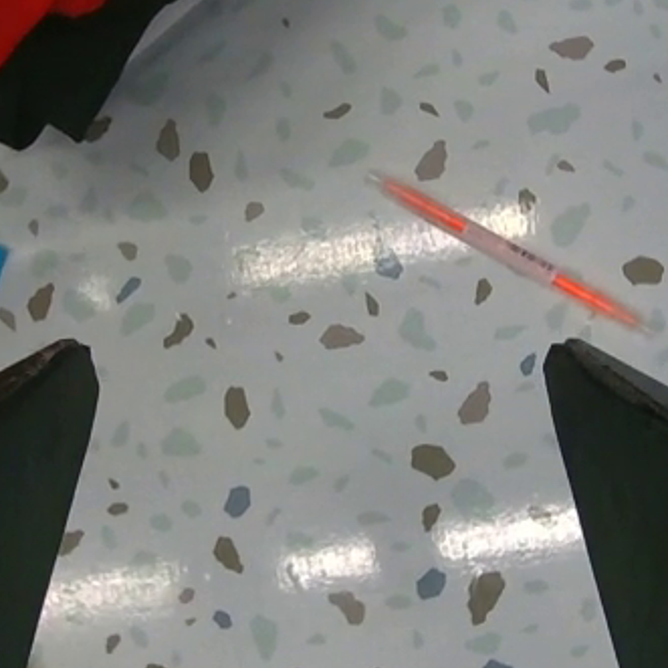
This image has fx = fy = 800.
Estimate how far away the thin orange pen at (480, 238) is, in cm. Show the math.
Physical size ≈ 15.1 cm
Opposite edges: (370, 178), (646, 329)
Apparent size = √((646 − 370)² + (329 − 178)²) = 315 px
Depth = focal length × physical size / apparent size = 800 × 15.1 / 315 = 38.3 cm
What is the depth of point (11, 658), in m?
0.113
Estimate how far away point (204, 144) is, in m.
0.404
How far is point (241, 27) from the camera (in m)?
0.408
